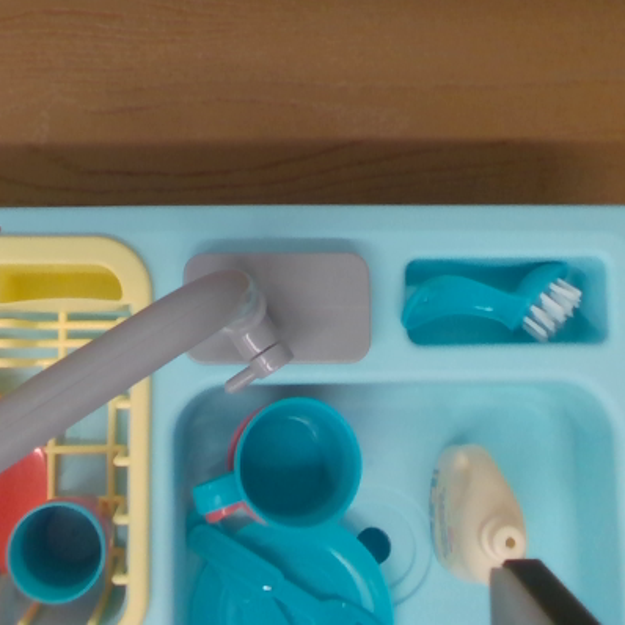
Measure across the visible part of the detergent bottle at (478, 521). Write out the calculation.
Actual size ≈ 6.2 cm
Endpoints: (478, 446), (478, 583)
Apparent size = 583 − 446 = 137 px
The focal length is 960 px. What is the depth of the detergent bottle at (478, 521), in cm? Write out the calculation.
Depth = focal length × actual size / apparent size = 960 × 6.2 / 137 = 43.4 cm
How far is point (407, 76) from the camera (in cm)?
55.2
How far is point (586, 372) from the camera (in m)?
0.438
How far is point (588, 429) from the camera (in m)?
0.465
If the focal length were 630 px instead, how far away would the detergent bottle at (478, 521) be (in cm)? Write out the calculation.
Depth = focal length × actual size / apparent size = 630 × 6.2 / 137 = 28.5 cm
